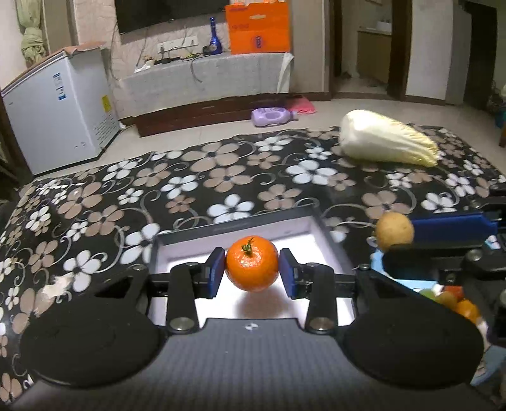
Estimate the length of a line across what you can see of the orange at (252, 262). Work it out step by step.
Real size ~ 3.7 cm
Edge pixels: (252, 236), (252, 291)
Size in pixels = 291 - 236 = 55 px
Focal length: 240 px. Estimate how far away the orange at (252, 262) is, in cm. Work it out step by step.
Depth = focal length * real size / size in pixels = 240 * 3.7 / 55 = 16.1 cm
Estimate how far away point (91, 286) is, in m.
0.226
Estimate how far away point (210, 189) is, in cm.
35.5
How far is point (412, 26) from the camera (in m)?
1.547
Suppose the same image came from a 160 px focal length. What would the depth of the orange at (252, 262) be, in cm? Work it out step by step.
Depth = focal length * real size / size in pixels = 160 * 3.7 / 55 = 10.8 cm
